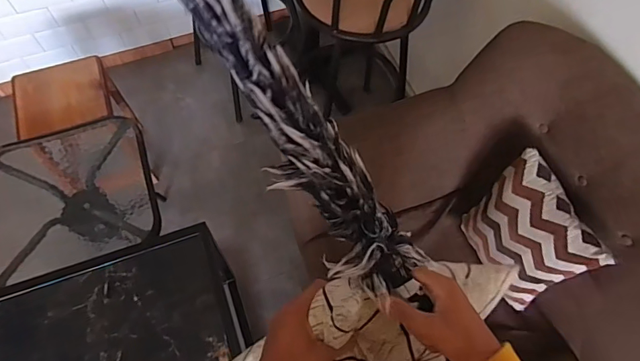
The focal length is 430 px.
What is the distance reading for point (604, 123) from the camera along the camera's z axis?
86.3 centimetres

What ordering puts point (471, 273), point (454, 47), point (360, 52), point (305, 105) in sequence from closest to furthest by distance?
point (305, 105) → point (471, 273) → point (454, 47) → point (360, 52)

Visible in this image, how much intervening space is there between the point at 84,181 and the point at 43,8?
848 millimetres

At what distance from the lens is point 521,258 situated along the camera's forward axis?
976 mm

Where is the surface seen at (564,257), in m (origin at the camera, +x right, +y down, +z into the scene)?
(0.505, 0.158, 0.889)

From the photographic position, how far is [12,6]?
1569 mm

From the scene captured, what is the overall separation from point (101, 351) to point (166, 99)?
1253 mm

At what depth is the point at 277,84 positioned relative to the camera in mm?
369

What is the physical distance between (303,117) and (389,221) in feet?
0.455

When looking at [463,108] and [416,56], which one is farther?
[416,56]

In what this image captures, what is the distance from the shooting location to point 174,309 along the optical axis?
0.969 meters

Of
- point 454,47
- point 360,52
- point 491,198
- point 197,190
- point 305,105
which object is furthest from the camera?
point 360,52

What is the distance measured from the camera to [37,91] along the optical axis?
1342 mm

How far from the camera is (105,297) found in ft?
3.348

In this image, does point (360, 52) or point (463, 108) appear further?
point (360, 52)

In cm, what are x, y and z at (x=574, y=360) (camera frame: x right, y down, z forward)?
(62.3, 44.1, 105.3)

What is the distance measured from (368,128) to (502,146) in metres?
0.348

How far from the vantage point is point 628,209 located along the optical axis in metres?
0.850

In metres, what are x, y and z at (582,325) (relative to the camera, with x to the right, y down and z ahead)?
(0.622, 0.342, 1.018)

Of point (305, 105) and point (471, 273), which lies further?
point (471, 273)

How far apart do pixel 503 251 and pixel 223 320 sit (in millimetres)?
679

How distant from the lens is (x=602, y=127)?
867mm

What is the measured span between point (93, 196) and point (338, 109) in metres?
1.057
